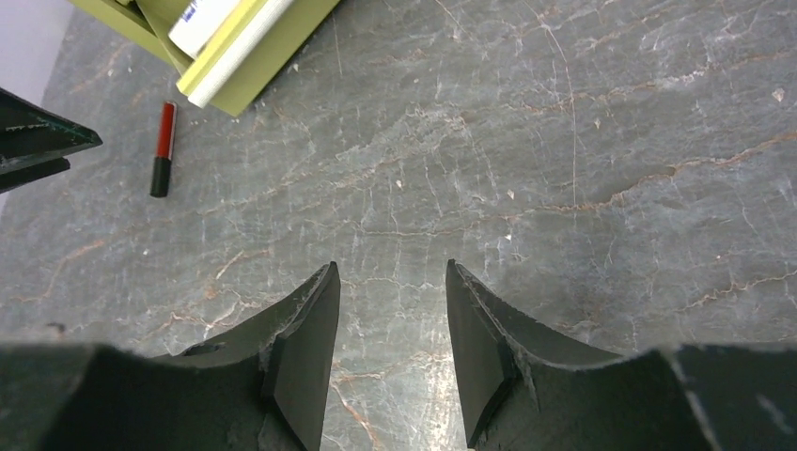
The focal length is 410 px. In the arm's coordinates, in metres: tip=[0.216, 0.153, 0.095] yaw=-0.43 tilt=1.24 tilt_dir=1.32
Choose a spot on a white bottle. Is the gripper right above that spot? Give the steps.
White bottle: at (195, 23)
Going straight down, the gripper lands at: (468, 299)
Offset right in the image ≈ -0.193 m
Offset up in the image ≈ 0.225 m
Image right, in the arm's axes = (cos(yaw), sin(yaw)) = (cos(-0.43), sin(-0.43)) = (0.909, -0.417)
Image up, in the arm's axes = (-sin(yaw), cos(yaw)) = (0.417, 0.909)
Move = offset right × image right + offset up × image up = -0.193 × (0.909, -0.417) + 0.225 × (0.417, 0.909) = (-0.082, 0.285) m
New position = tip + move = (0.216, 0.153) + (-0.082, 0.285) = (0.134, 0.438) m
Distance to move = √((-0.082)² + 0.285²) = 0.297 m
Lined up (within 0.02 m)? 0.297 ≥ 0.02, so no
